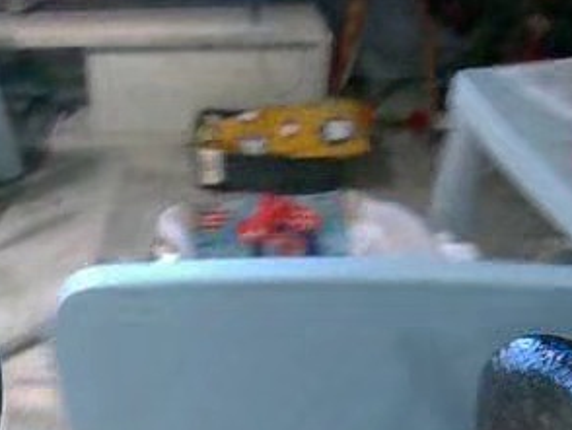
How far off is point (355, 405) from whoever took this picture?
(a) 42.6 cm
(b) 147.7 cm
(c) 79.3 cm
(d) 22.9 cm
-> a
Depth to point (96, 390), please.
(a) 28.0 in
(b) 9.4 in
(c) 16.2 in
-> c
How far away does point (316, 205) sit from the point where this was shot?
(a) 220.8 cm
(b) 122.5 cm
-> b
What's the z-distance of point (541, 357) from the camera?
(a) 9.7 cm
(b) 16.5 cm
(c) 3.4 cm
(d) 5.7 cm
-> a
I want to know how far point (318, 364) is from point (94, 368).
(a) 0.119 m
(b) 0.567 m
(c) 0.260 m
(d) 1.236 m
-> a
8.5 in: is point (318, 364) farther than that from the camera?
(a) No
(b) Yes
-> b
